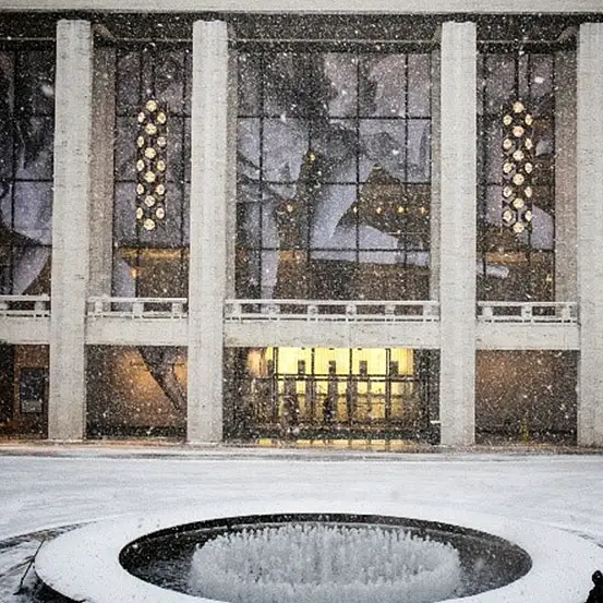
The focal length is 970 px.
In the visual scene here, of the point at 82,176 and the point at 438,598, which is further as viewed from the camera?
the point at 82,176

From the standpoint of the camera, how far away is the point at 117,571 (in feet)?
51.3

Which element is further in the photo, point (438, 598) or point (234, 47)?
point (234, 47)

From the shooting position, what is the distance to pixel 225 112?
3681 cm

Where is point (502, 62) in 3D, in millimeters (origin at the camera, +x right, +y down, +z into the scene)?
(8621, -10260, 41064)

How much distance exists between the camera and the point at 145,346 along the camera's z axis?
39.4m

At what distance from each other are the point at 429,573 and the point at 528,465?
16.7m

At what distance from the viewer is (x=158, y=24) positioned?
3789 centimetres

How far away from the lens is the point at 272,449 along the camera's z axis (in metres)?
35.0

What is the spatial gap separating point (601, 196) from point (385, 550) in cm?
2215

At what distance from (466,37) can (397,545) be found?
76.7 ft

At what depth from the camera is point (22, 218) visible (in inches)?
1642

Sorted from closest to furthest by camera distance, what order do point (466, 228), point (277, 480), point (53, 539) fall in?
point (53, 539) → point (277, 480) → point (466, 228)

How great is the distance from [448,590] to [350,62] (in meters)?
29.6

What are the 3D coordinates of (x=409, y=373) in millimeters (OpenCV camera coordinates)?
(4497, 2990, 40518)

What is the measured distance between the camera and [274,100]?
41424 millimetres

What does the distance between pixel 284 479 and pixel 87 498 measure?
5911mm

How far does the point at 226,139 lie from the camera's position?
122 ft

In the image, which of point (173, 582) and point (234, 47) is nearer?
point (173, 582)

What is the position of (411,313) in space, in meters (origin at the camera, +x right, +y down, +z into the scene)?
(4.67, 0.51, 41.17)

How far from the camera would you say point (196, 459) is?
32911 mm

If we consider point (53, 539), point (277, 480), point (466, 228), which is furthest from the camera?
point (466, 228)

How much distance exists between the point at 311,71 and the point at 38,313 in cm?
1523
